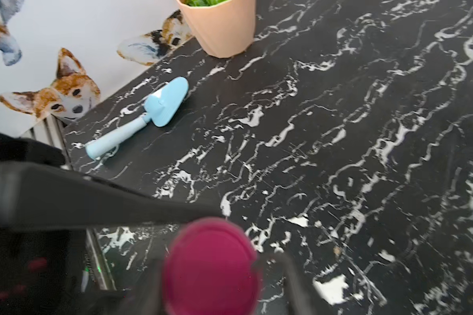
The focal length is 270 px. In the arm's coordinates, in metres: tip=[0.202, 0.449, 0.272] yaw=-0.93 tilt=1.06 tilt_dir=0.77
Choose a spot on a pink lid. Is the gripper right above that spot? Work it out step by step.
Pink lid: pixel (212, 286)
Spot straight below the gripper: (228, 272)
Gap right in the image: about -0.003 m
Gap up in the image: about -0.005 m
Image right, in the arm's axes = (cos(yaw), sin(yaw)) = (cos(-0.93), sin(-0.93)) = (0.598, -0.802)
Image up, in the arm's axes = (-sin(yaw), cos(yaw)) = (0.802, 0.598)
Move = gap right * image right + gap up * image up = -0.003 * (0.598, -0.802) + (-0.005) * (0.802, 0.598) = (-0.006, -0.001) m
Goal = tip + move = (0.202, 0.449) + (-0.006, -0.001) = (0.196, 0.448) m
Distance to move = sqrt((-0.006)^2 + (-0.001)^2) = 0.006 m
Lined up (within 0.02 m)? 0.006 < 0.02, so yes
